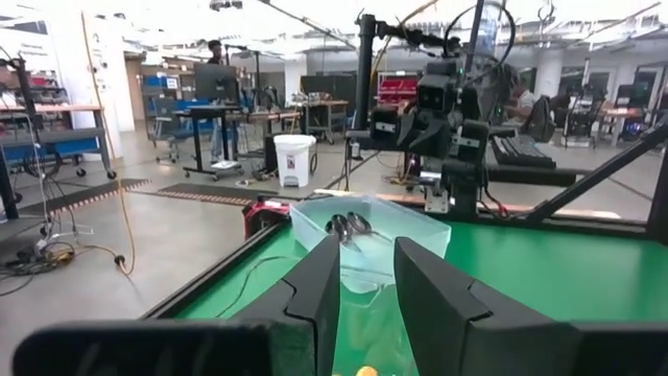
### Still short of the translucent white bin near (367, 265) after the jaws advance 200mm straight ahead?
yes

### in the cam frame, jaws up or down toward the translucent white bin near (367, 265)
Answer in a sentence.
To point straight at the translucent white bin near (367, 265), the robot's hand shifts in its camera picture down.

